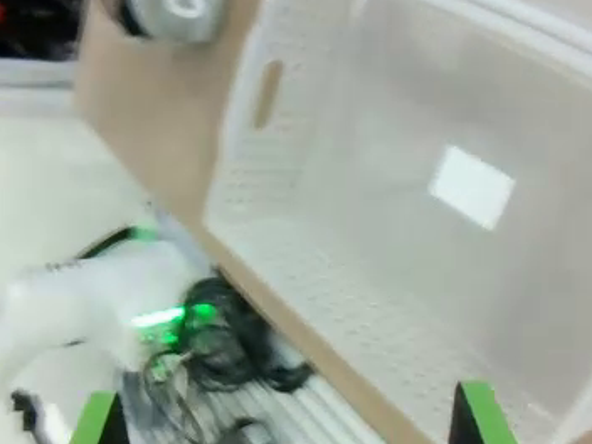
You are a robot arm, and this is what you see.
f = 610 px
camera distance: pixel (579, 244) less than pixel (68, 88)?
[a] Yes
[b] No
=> a
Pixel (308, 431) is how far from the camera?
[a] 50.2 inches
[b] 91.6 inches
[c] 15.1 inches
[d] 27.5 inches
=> d
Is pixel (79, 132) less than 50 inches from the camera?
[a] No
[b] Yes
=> a
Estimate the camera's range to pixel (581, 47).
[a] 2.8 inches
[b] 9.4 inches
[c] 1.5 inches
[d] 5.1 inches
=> b
